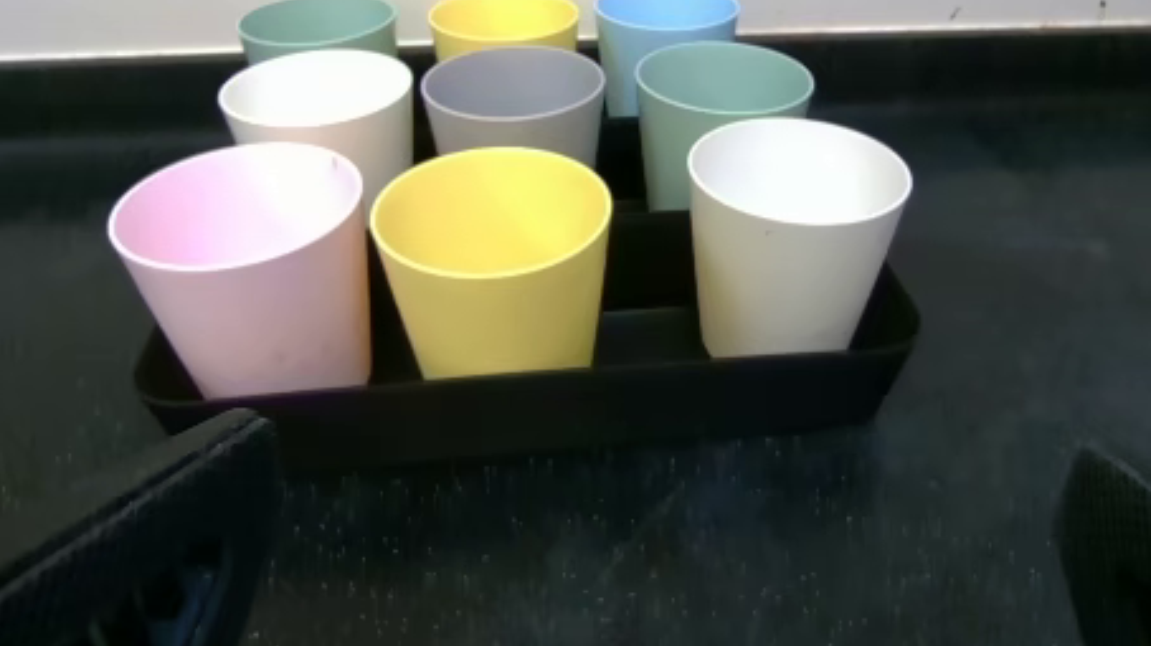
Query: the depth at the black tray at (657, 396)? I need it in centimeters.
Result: 28.2 cm
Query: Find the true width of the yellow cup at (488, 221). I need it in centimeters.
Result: 6.7 cm
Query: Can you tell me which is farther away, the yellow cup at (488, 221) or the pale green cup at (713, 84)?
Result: the pale green cup
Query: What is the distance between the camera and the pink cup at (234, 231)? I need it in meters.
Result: 0.295 m
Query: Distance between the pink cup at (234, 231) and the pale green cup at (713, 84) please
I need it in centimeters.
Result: 22.2 cm
